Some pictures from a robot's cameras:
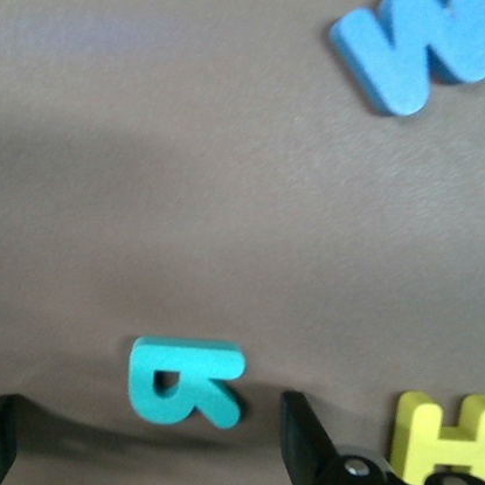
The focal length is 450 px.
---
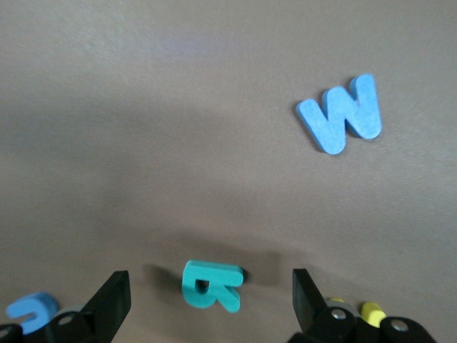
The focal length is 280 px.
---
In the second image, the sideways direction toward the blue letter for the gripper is right.
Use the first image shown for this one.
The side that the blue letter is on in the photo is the right.
